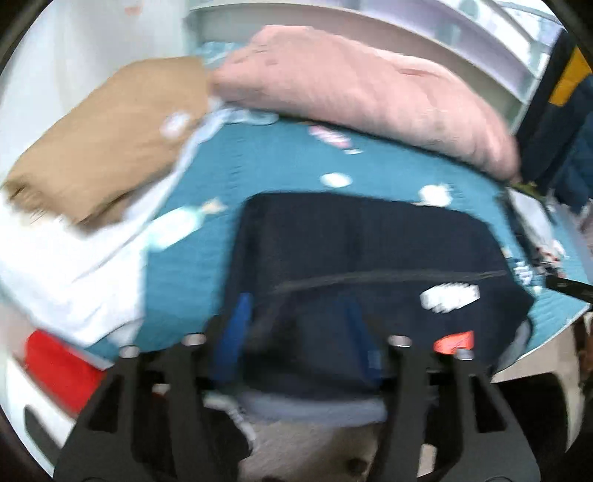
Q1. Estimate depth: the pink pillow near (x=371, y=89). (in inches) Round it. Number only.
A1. 16

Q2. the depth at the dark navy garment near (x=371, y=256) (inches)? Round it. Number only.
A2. 10

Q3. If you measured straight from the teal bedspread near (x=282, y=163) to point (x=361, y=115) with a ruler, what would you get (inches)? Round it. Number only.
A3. 9

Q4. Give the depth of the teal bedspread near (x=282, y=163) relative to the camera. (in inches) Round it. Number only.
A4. 16

